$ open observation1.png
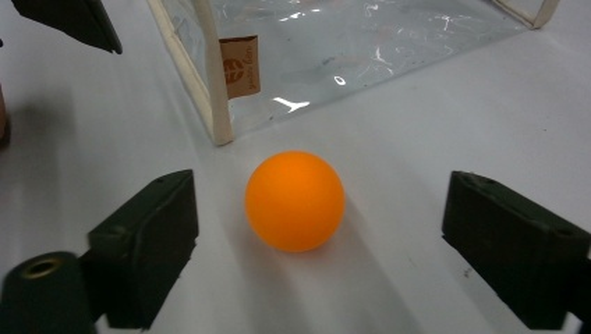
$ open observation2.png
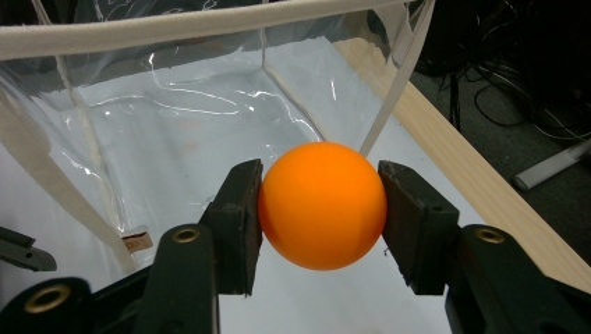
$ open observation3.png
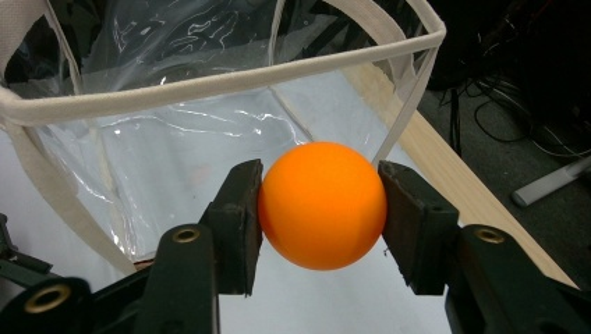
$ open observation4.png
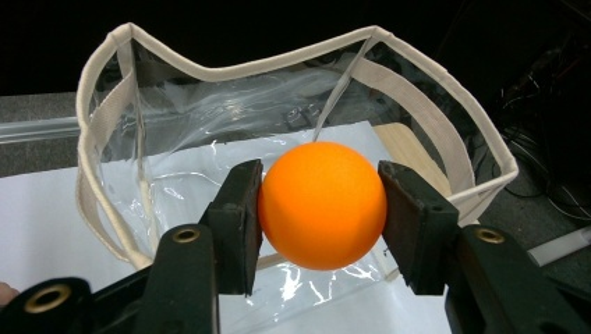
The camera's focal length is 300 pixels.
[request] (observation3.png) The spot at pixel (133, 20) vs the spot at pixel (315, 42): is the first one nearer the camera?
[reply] yes
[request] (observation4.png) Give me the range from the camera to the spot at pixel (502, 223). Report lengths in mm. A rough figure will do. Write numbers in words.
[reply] one thousand two hundred seventy-two millimetres
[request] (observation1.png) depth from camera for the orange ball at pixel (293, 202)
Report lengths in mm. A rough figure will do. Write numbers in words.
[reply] one hundred six millimetres
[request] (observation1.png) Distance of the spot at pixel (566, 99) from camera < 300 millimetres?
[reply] yes
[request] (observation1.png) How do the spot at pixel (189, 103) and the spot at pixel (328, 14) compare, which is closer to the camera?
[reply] the spot at pixel (189, 103)
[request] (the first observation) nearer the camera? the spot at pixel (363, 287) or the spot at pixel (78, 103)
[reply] the spot at pixel (363, 287)
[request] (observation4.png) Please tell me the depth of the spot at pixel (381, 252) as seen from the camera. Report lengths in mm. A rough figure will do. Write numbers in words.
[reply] three hundred seventy-one millimetres
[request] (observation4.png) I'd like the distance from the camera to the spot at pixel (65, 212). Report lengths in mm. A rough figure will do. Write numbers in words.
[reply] three hundred twenty-four millimetres
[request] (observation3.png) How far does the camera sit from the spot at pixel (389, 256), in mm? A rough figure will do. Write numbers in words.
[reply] three hundred twenty-six millimetres
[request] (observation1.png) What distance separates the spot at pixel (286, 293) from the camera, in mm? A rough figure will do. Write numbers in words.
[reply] one hundred twenty-three millimetres
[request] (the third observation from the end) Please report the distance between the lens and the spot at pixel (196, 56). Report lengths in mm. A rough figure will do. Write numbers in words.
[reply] four hundred millimetres
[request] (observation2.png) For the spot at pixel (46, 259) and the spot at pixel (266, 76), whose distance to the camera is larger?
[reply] the spot at pixel (266, 76)
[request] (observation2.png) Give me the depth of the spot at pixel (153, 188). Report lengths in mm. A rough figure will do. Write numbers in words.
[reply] three hundred five millimetres
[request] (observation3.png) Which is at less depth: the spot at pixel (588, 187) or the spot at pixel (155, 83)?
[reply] the spot at pixel (155, 83)
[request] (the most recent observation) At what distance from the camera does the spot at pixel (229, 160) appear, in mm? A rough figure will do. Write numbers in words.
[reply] four hundred four millimetres
